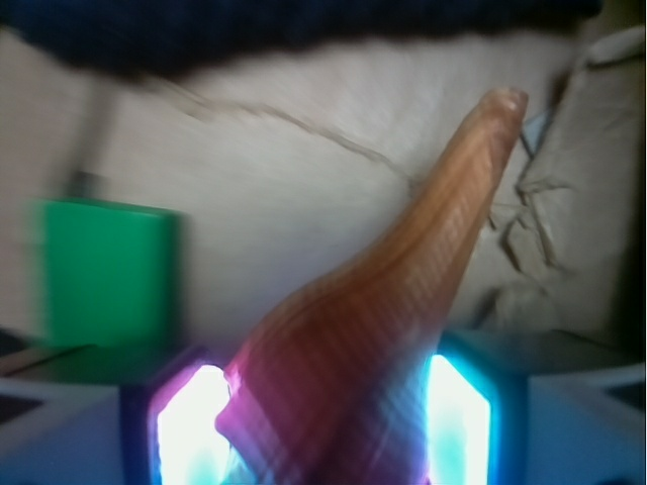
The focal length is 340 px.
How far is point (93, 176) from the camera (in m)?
0.082
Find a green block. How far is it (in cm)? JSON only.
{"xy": [111, 255], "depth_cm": 7.4}
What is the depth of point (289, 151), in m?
0.080
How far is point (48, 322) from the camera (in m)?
0.077
